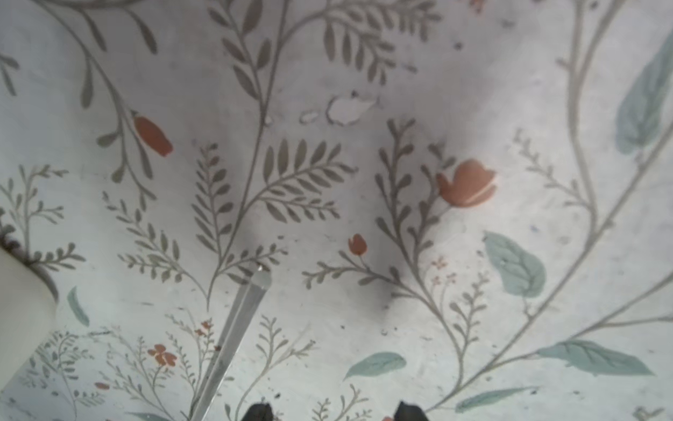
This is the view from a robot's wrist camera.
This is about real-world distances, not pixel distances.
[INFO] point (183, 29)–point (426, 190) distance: 64 millimeters
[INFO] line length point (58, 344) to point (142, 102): 146 millimeters
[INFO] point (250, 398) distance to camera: 160 millimeters
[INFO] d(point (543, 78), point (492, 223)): 32 millimeters
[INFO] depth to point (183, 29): 79 millimeters
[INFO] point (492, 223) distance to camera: 87 millimeters
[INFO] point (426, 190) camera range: 87 millimeters
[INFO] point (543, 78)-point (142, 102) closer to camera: point (543, 78)
